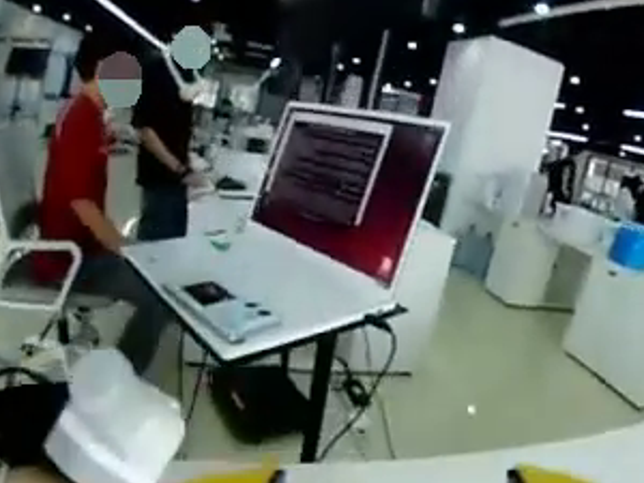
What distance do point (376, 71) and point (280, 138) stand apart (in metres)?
0.212

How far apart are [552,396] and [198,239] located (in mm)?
2408

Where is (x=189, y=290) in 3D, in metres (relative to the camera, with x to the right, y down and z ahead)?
(-0.160, 0.057, 0.526)

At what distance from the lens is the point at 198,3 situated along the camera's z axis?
15.323 feet

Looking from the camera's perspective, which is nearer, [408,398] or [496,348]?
[408,398]

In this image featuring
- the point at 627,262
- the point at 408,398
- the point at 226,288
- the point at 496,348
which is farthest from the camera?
the point at 496,348

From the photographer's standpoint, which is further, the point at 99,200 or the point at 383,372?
the point at 383,372

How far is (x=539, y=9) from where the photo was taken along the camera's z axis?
11.029ft

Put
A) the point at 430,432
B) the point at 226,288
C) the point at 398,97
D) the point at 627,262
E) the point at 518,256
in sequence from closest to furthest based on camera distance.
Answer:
the point at 226,288
the point at 430,432
the point at 627,262
the point at 518,256
the point at 398,97

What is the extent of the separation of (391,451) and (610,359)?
1.710 metres

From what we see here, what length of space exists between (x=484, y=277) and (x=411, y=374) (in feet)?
6.857

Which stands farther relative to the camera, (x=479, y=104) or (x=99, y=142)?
(x=479, y=104)

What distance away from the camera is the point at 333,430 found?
182.0 cm

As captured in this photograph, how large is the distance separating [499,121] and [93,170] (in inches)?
145.16

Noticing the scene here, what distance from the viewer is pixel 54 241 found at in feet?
4.185

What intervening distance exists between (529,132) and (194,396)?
378.8cm

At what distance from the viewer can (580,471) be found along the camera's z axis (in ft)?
1.779

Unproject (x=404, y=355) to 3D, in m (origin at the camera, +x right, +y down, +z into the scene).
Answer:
(0.415, 0.580, 2.217)

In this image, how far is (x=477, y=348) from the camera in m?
2.809

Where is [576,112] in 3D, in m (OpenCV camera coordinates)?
(3.067, -1.659, 4.763)

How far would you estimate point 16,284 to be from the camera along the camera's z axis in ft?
4.389

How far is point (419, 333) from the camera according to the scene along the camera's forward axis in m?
2.164

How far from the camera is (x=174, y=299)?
511 millimetres
